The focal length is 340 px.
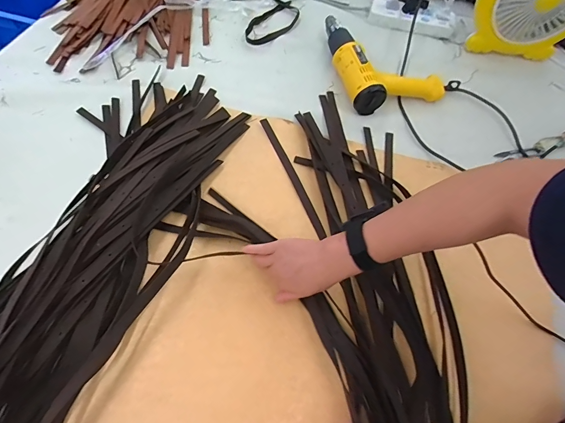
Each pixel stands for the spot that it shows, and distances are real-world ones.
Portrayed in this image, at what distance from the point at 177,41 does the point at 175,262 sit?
0.548 meters

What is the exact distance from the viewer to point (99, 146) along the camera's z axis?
2.059 ft

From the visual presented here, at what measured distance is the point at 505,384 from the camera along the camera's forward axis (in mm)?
485

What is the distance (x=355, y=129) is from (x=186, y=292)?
457mm

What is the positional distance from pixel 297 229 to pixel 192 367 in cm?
27.3

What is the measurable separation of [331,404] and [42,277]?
0.440 metres

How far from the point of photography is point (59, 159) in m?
0.607

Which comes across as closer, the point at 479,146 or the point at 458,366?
the point at 458,366

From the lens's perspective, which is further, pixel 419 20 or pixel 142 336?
pixel 419 20

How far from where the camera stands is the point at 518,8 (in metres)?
0.782

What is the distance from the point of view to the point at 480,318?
51.8cm

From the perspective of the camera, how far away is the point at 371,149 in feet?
2.223

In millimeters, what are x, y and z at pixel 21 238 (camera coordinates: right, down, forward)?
(-442, 46, 539)

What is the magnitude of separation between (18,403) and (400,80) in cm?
83.4

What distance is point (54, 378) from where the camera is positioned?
0.408 meters

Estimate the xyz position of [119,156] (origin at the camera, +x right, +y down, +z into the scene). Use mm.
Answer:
(-293, -99, 588)

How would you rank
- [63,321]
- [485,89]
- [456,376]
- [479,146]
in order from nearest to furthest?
[63,321] → [456,376] → [479,146] → [485,89]

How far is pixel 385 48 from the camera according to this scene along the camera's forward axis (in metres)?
0.881

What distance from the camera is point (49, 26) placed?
779mm

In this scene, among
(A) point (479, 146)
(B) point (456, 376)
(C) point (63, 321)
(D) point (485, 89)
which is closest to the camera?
(C) point (63, 321)

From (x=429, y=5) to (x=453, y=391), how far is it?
860 millimetres

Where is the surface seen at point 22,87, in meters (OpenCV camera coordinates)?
(-0.543, -0.258, 0.674)

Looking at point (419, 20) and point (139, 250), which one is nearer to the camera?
point (139, 250)
